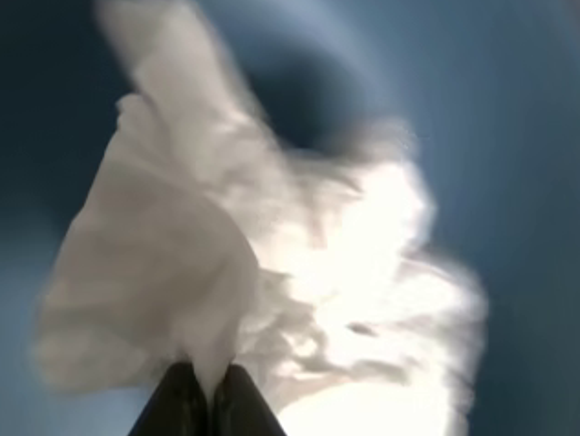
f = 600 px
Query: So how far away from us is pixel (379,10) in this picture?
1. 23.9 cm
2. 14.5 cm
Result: 2.
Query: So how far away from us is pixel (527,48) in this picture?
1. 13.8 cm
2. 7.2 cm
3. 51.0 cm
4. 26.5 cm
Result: 1.
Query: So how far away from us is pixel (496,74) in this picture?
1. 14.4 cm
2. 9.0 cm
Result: 1.
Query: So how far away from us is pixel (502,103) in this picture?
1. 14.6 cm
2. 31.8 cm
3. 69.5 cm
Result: 1.
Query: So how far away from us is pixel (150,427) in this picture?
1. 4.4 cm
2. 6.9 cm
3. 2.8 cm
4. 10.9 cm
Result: 2.
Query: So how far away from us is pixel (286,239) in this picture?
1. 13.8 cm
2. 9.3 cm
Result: 1.
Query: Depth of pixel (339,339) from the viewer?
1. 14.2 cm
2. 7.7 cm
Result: 1.
